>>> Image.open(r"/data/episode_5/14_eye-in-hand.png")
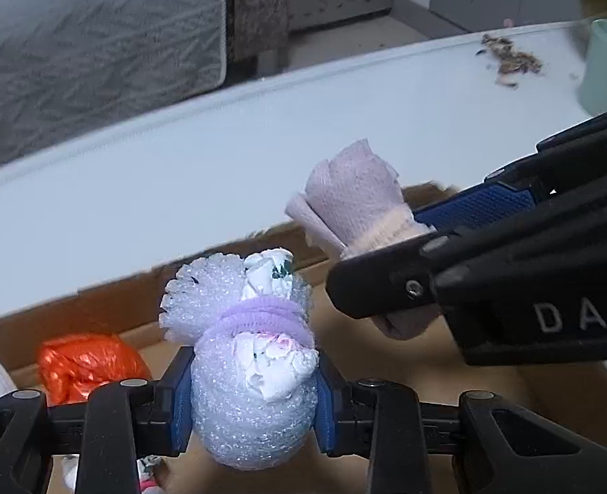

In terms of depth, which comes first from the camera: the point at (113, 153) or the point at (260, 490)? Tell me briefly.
The nearer one is the point at (260, 490).
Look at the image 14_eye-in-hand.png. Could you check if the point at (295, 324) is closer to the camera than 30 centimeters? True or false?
true
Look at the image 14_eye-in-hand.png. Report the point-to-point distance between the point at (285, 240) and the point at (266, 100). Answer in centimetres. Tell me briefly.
Straight line: 17.2 centimeters.
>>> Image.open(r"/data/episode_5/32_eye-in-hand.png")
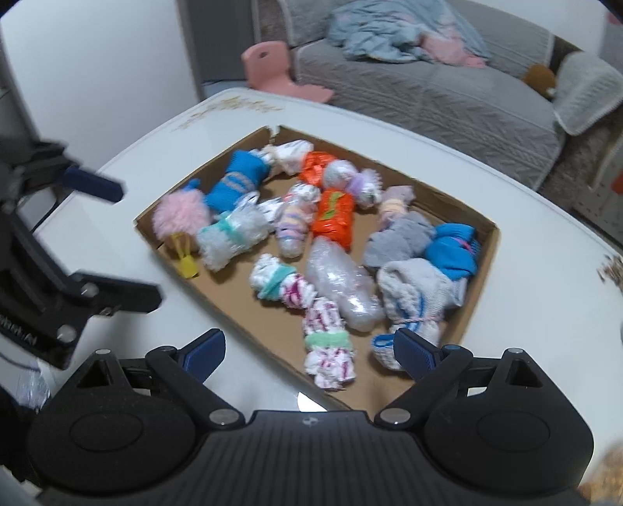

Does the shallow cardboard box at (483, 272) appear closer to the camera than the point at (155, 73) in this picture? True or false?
true
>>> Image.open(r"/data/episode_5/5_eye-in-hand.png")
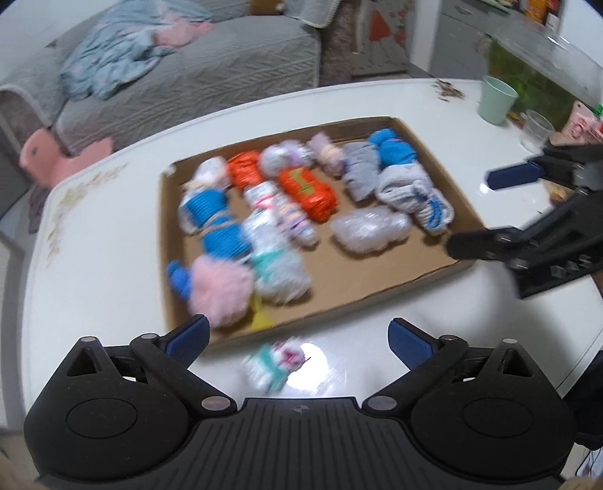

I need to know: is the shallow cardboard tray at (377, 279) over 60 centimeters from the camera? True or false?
false
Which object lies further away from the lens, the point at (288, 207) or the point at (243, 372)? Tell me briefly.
The point at (288, 207), it's more distant.
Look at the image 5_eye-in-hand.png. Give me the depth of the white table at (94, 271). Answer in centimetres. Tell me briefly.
It's roughly 27.5 centimeters from the lens.
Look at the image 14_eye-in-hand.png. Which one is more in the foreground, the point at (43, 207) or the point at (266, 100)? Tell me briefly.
The point at (43, 207) is nearer.
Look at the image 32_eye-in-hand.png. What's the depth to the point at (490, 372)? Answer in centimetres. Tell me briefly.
Estimated at 7.8 centimeters.
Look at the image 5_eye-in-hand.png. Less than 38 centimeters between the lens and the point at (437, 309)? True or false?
true
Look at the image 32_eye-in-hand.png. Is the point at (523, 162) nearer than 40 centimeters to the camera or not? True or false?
false
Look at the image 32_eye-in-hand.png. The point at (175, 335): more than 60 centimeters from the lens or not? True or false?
false
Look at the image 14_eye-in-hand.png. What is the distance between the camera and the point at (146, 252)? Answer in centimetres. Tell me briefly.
It's roughly 26.0 centimeters from the lens.
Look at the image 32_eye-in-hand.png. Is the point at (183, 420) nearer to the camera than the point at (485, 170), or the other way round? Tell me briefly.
That would be the point at (183, 420).
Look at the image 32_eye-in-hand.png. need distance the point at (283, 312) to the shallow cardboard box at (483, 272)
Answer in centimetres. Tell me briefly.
I'd say 17.8 centimeters.
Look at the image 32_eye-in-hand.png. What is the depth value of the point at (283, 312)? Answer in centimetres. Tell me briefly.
Its depth is about 25.1 centimeters.
